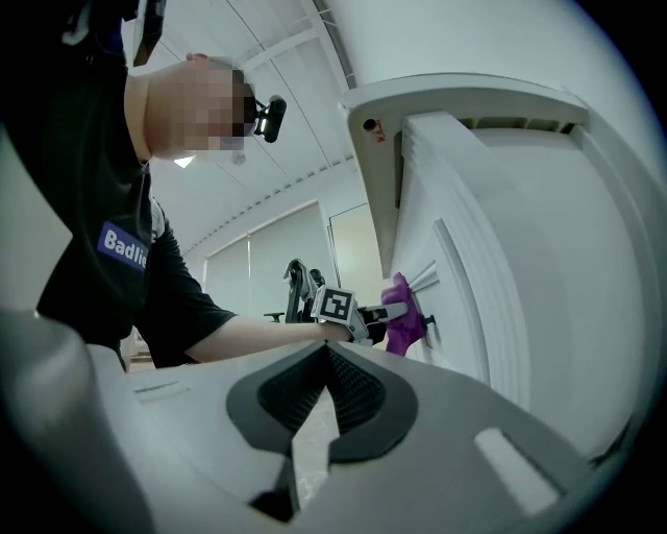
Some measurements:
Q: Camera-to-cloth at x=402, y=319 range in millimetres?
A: roughly 305 millimetres
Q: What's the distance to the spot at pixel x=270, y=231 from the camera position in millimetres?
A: roughly 2985 millimetres
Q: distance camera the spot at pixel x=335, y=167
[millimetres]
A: roughly 2516 millimetres
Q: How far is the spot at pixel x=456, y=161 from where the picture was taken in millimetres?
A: roughly 79 millimetres
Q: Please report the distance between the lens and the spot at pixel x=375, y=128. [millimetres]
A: roughly 127 millimetres
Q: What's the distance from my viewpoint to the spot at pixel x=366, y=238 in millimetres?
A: roughly 1643 millimetres
